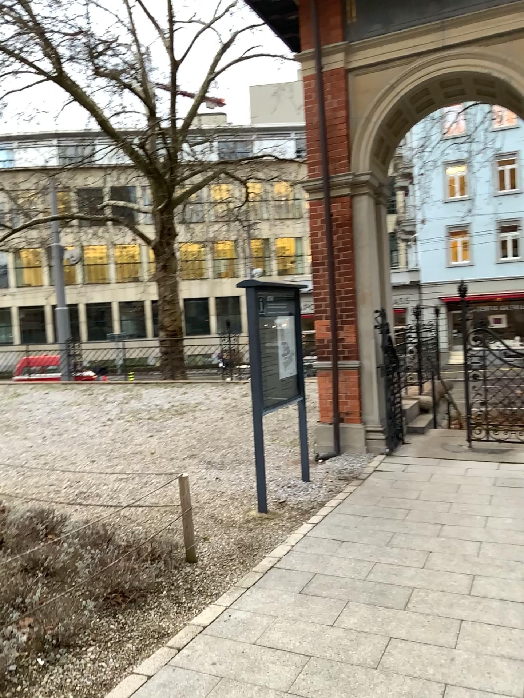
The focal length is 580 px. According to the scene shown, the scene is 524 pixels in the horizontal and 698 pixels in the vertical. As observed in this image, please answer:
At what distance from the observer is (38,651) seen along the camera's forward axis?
2762mm

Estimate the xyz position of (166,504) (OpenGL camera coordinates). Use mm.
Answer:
(-775, -1340, -4770)

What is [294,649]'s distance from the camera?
2.71 metres

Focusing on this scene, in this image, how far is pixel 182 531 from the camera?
376 cm

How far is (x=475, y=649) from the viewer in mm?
2672

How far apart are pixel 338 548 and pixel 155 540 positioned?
1264mm

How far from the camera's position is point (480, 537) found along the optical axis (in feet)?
13.4

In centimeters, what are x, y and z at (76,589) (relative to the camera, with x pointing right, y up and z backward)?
(-98, -132, -309)

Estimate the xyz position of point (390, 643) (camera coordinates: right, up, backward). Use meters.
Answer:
(0.61, -1.42, -2.73)

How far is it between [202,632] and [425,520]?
7.26 feet

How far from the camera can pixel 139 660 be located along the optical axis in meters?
2.69

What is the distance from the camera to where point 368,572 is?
354 cm

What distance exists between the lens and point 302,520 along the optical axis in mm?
4617

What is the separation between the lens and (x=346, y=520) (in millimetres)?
4547
